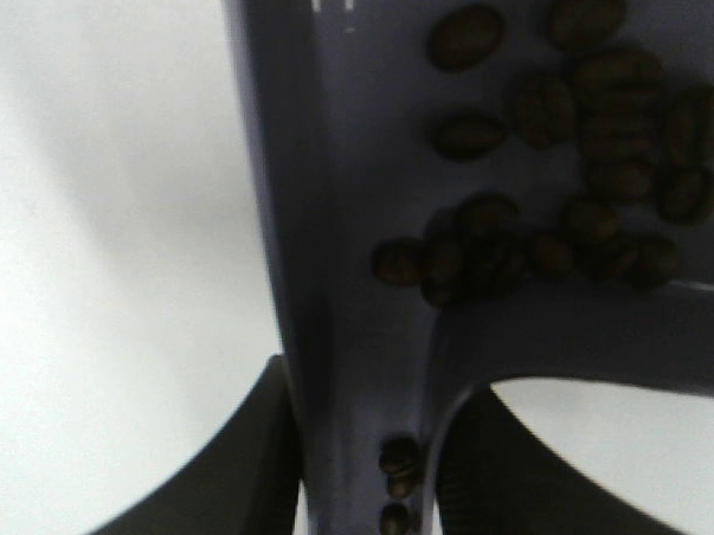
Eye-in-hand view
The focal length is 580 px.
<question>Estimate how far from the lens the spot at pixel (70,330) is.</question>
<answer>It's roughly 0.18m from the lens.</answer>
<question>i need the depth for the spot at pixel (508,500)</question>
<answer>The camera is 0.07m from the spot at pixel (508,500).</answer>
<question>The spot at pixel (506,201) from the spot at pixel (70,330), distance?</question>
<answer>~0.14m</answer>
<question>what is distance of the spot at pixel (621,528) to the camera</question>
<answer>Around 0.06m.</answer>
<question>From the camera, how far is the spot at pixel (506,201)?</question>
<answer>Close to 0.11m.</answer>
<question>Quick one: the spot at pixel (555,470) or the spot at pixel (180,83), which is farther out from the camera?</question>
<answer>The spot at pixel (180,83) is more distant.</answer>
